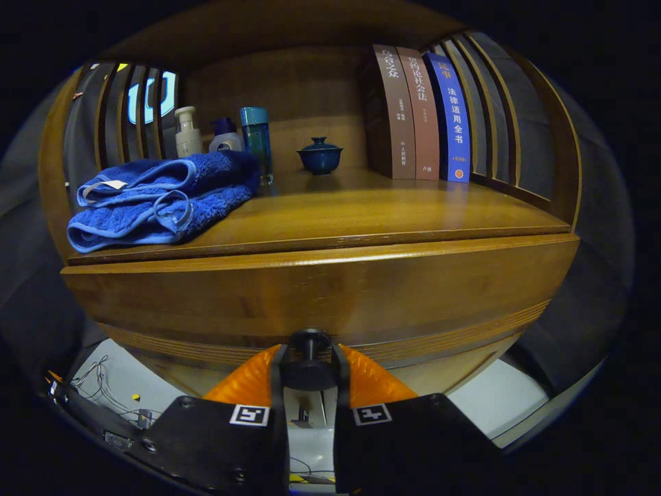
Q: How far back from the lens is the pale pump bottle at (187, 132)?
A: 10 in.
Q: I need the actual distance from the countertop at (362, 207) to the folded blue towel at (159, 200), not the on-screen one.
A: 6 in.
Q: Check: the point at (413, 109) nearer than 20 in to camera?
A: Yes.
